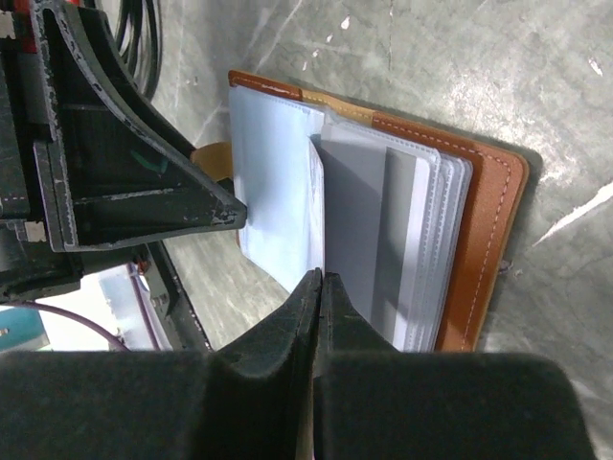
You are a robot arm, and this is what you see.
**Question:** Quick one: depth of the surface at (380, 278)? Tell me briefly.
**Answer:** 15.1 centimeters, roughly.

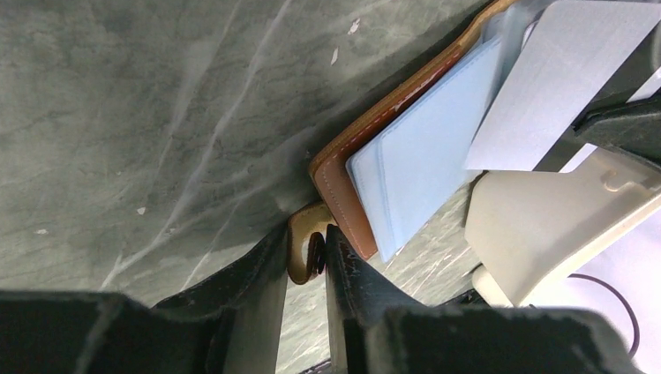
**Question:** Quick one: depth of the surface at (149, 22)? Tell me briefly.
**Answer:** 7.1 centimeters, roughly.

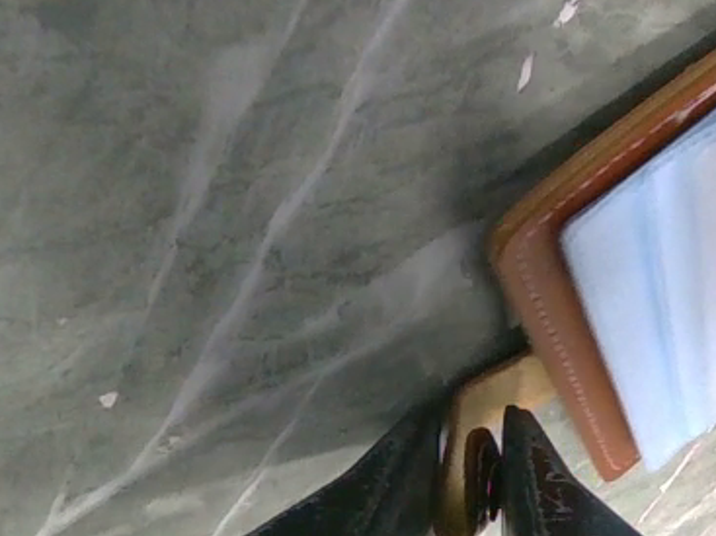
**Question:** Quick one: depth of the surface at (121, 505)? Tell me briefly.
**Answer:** 13.0 centimeters, roughly.

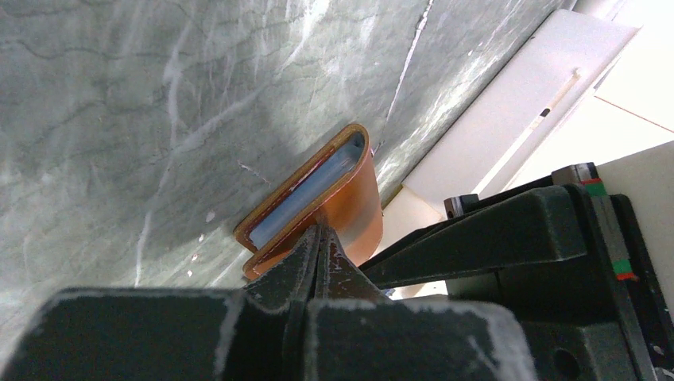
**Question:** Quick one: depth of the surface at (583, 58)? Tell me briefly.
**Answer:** 24.6 centimeters, roughly.

